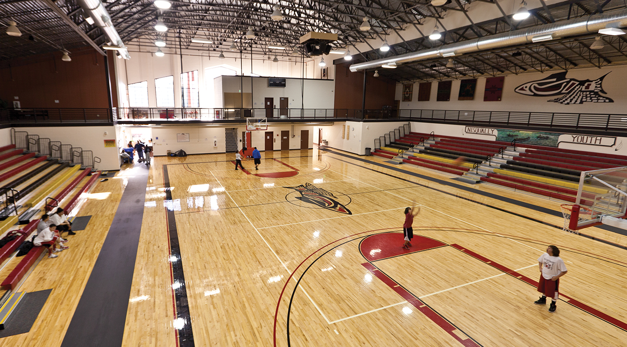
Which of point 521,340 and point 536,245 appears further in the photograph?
point 536,245

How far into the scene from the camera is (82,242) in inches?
351

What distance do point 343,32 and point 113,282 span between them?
19.8m

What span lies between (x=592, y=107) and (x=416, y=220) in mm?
15842

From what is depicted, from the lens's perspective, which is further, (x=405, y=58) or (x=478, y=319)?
(x=405, y=58)

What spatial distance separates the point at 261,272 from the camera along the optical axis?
24.6 feet

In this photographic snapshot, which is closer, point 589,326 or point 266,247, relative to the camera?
point 589,326

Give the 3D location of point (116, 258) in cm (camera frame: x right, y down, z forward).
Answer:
(-507, 219, 799)

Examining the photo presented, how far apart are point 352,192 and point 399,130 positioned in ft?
45.9

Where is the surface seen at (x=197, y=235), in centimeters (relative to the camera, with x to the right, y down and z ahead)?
(-358, 191, 959)

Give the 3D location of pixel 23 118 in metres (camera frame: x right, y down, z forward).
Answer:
(-17.44, -3.31, 18.69)

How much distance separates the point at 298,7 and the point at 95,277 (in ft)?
55.0

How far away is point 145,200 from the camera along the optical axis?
13.0m

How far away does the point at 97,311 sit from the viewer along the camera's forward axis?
5.86 meters

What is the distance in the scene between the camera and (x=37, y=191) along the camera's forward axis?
11664 millimetres

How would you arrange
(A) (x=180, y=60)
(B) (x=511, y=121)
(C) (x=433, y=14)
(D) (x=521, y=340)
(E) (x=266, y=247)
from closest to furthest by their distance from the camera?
(D) (x=521, y=340), (E) (x=266, y=247), (C) (x=433, y=14), (B) (x=511, y=121), (A) (x=180, y=60)

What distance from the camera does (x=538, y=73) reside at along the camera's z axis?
2084 cm

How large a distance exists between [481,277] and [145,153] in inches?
830

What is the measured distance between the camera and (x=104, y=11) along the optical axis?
11.0 meters

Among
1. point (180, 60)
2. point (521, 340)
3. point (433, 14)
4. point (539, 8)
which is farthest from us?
point (180, 60)

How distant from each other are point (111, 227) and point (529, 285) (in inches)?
470

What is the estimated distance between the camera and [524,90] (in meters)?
21.6

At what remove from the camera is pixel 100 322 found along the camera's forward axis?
5.56 meters
